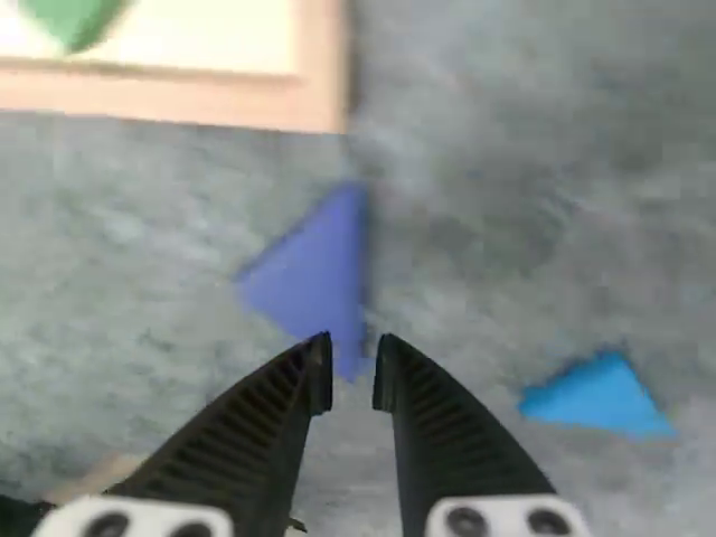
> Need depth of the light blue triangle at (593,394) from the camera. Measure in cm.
It's 15.1 centimeters away.
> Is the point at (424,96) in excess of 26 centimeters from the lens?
no
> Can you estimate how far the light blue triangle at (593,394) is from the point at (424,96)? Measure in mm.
100 millimeters or so.
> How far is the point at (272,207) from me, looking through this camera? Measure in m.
Close to 0.137 meters.
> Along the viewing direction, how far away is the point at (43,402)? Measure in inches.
7.0 inches from the camera.
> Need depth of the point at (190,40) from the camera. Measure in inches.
It's roughly 4.6 inches from the lens.
